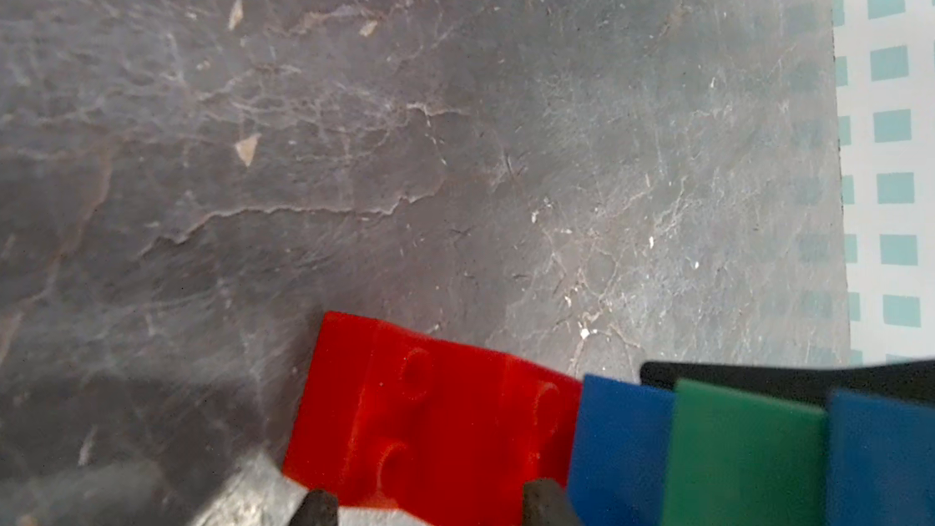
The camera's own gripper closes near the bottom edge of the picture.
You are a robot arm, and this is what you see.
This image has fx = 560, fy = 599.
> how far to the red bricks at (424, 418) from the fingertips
Approx. 0.019 m
